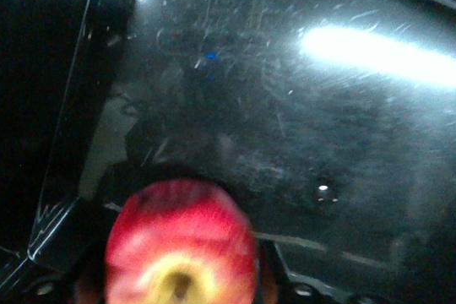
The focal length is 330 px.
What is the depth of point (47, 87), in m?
0.163
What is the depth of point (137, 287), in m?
0.120
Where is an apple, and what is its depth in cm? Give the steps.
Position in the image: (181, 261)
Endpoints: (105, 259), (256, 259)
Span in the image = 256 - 105 = 151 px
Physical span ≈ 6.0 cm
Distance from the camera = focal length × physical span / span in the image = 330 × 6.0 / 151 = 13.1 cm
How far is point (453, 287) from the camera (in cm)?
19.1
